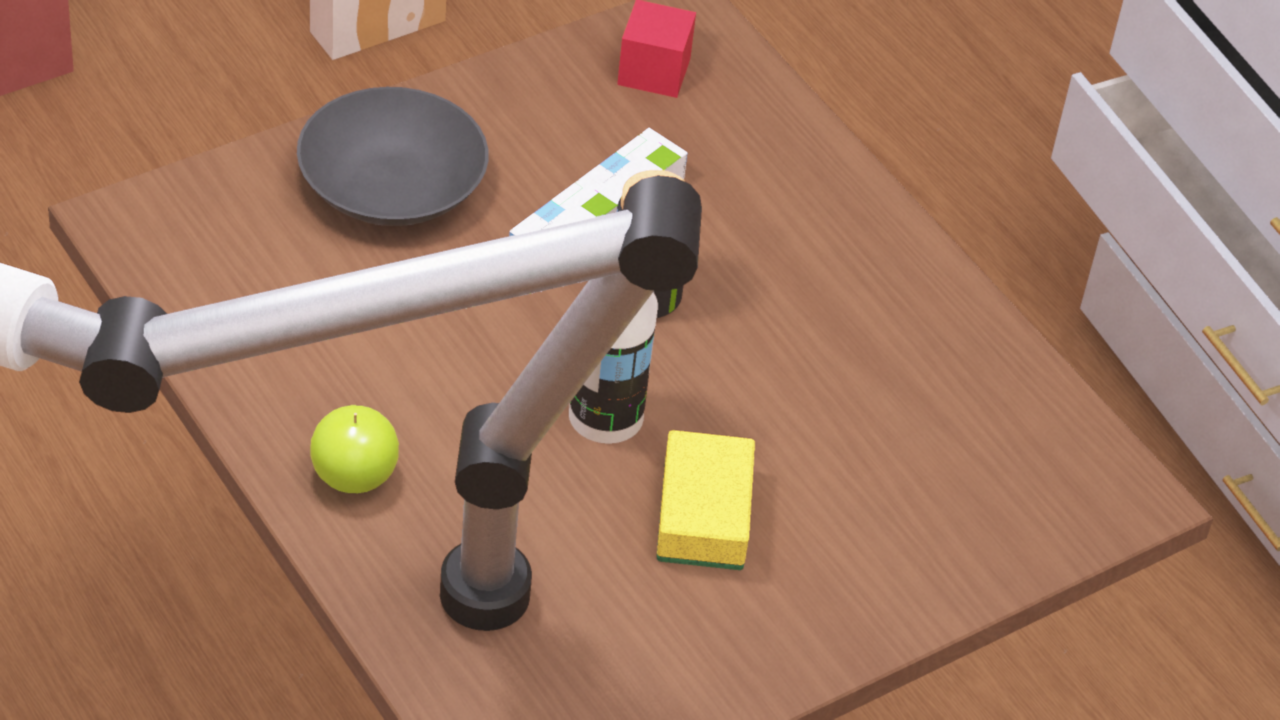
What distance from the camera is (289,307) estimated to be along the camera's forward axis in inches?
79.52

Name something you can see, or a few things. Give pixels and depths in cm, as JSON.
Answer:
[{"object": "bowl", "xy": [392, 155], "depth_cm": 267.2}, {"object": "sponge", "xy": [706, 500], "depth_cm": 238.5}]

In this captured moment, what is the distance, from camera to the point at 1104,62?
4.194m

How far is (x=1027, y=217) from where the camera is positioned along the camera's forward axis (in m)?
3.970

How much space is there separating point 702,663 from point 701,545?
0.099 m

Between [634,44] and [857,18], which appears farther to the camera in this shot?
[857,18]

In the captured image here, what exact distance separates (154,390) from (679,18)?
88.2cm

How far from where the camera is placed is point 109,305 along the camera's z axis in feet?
6.679

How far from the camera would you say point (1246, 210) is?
3.319 metres

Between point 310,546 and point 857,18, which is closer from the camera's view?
point 310,546

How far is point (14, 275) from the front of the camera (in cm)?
204.2

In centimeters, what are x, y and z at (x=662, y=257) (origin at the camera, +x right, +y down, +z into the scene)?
(1.5, -6.9, 202.1)

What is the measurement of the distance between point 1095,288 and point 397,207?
1.406 meters

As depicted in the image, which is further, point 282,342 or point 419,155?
point 419,155

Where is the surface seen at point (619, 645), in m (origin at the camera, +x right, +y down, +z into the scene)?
(-0.016, 0.221, 2.330)

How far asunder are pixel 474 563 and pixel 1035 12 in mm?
2178

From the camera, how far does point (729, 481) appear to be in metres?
2.401

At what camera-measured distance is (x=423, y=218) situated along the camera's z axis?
2.574 meters
